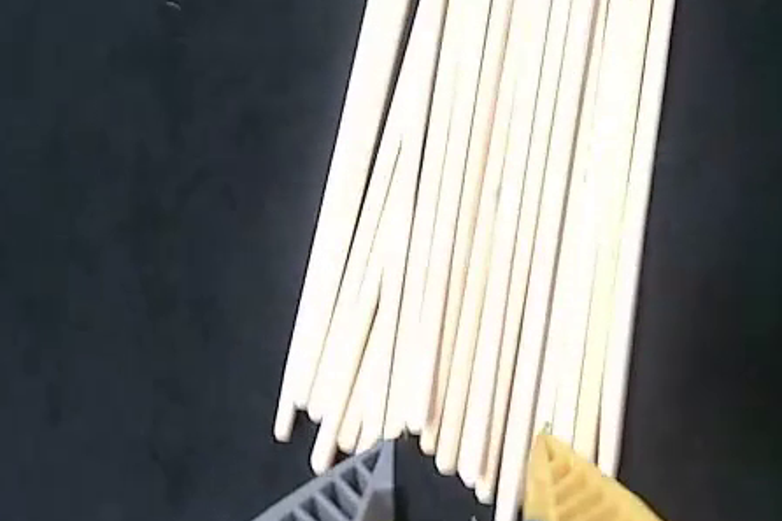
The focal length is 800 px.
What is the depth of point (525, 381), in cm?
21.1
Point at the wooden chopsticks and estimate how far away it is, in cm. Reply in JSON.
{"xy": [497, 193], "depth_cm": 21.6}
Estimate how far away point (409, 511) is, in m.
0.222
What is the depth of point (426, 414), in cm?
21.6
